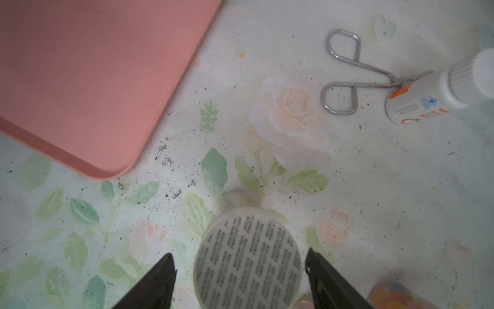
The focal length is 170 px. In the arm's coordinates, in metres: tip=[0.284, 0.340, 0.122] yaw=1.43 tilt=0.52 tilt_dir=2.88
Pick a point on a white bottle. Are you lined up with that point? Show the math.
White bottle: at (427, 91)
Going straight down, the gripper lands at: (243, 260)
Offset right in the picture: about 0.191 m
Offset up in the picture: about 0.124 m
Picture right, in the arm's axes = (cos(yaw), sin(yaw)) = (cos(1.43), sin(1.43)) = (0.140, 0.990)
Picture up, in the arm's axes = (-sin(yaw), cos(yaw)) = (-0.990, 0.140)
Move = offset right * picture right + offset up * picture up = 0.191 * (0.140, 0.990) + 0.124 * (-0.990, 0.140) = (-0.096, 0.206) m
New position = tip + move = (0.284, 0.340) + (-0.096, 0.206) = (0.188, 0.546) m
Length of the move = sqrt((-0.096)^2 + 0.206^2) = 0.227 m
Lined up (within 0.02 m)? 0.227 >= 0.02, so no
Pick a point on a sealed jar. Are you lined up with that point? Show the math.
Sealed jar: at (248, 235)
Going straight down, the gripper lands at: (243, 260)
Offset right in the picture: about 0.003 m
Offset up in the picture: about 0.014 m
Picture right, in the arm's axes = (cos(yaw), sin(yaw)) = (cos(1.43), sin(1.43)) = (0.140, 0.990)
Picture up, in the arm's axes = (-sin(yaw), cos(yaw)) = (-0.990, 0.140)
Move = offset right * picture right + offset up * picture up = 0.003 * (0.140, 0.990) + 0.014 * (-0.990, 0.140) = (-0.013, 0.005) m
New position = tip + move = (0.284, 0.340) + (-0.013, 0.005) = (0.271, 0.345) m
Length of the move = sqrt((-0.013)^2 + 0.005^2) = 0.014 m
Lined up (within 0.02 m)? 0.014 < 0.02, so yes
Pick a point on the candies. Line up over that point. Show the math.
Candies: at (395, 294)
Going straight down, the gripper lands at: (243, 260)
Offset right in the picture: about 0.182 m
Offset up in the picture: about -0.082 m
Picture right, in the arm's axes = (cos(yaw), sin(yaw)) = (cos(1.43), sin(1.43)) = (0.140, 0.990)
Picture up, in the arm's axes = (-sin(yaw), cos(yaw)) = (-0.990, 0.140)
Move = offset right * picture right + offset up * picture up = 0.182 * (0.140, 0.990) + (-0.082) * (-0.990, 0.140) = (0.107, 0.169) m
New position = tip + move = (0.284, 0.340) + (0.107, 0.169) = (0.391, 0.509) m
Length of the move = sqrt(0.107^2 + 0.169^2) = 0.200 m
Lined up to begin with (within 0.02 m)? 0.200 >= 0.02, so no
